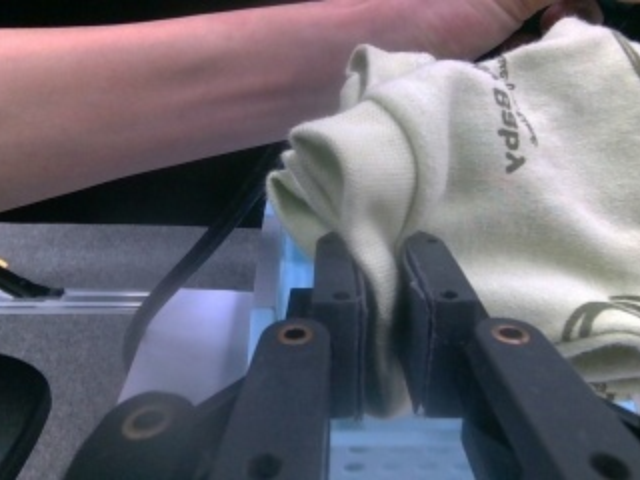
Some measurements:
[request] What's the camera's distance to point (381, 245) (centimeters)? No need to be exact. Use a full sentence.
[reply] The distance between the lens and point (381, 245) is 9 centimeters.
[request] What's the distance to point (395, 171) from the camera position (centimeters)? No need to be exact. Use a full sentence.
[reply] Point (395, 171) appears at a camera distance of 9 centimeters.
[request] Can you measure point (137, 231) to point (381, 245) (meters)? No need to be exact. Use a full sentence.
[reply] The vector from point (137, 231) to point (381, 245) has a length of 1.57 meters.
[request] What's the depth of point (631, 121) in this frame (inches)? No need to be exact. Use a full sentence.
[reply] In camera coordinates, point (631, 121) has a depth of 4 inches.
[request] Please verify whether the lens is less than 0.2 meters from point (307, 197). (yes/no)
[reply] yes
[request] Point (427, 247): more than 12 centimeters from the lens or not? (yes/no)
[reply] no
